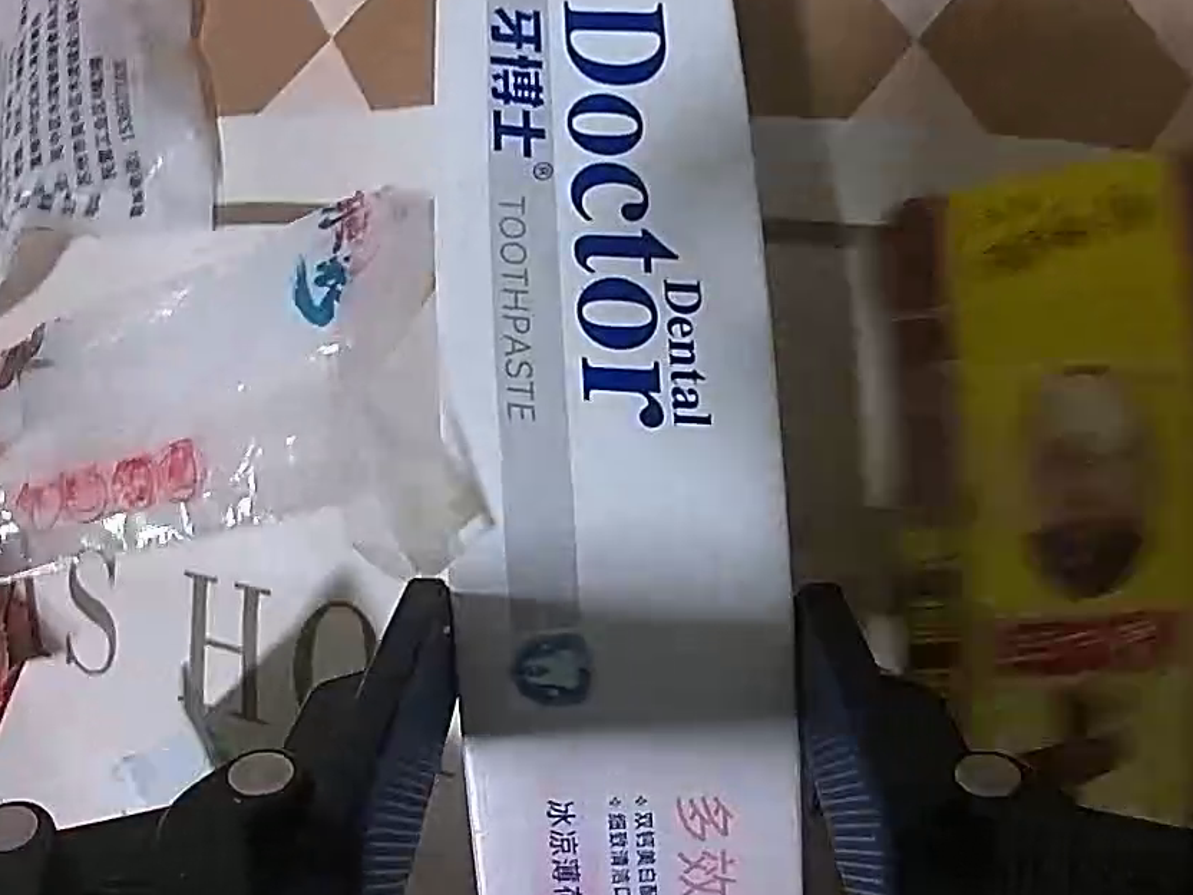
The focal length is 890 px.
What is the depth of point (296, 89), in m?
0.154
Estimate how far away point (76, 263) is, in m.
0.155
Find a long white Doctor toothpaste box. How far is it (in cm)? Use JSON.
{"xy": [624, 598], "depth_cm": 11.1}
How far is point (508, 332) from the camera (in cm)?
11.7
